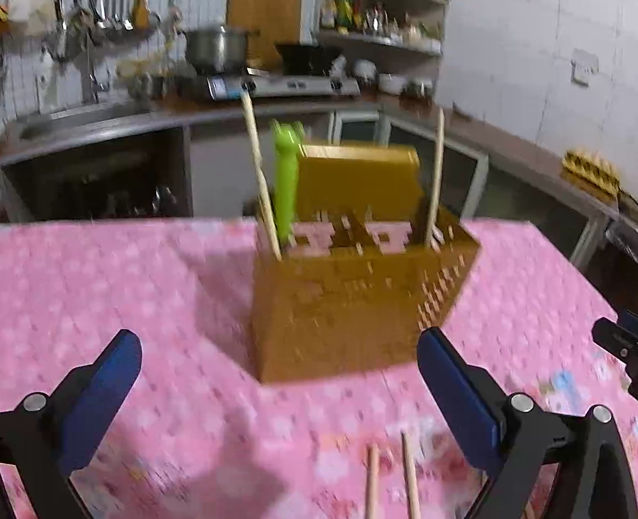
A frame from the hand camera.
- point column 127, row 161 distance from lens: 873 millimeters.
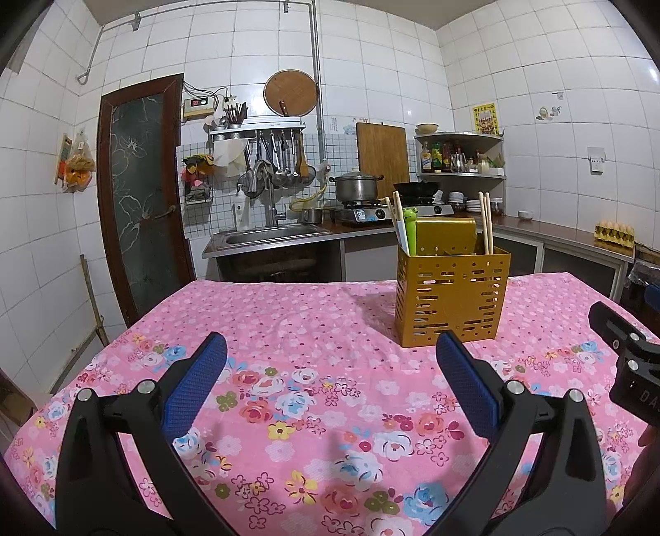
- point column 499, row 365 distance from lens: 252 millimeters.
